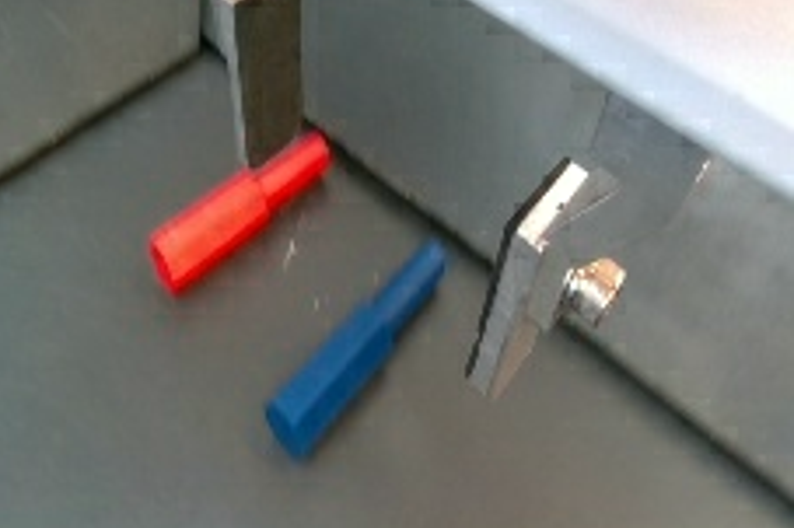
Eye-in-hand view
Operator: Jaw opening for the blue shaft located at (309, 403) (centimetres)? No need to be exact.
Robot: Looks like 2 cm.
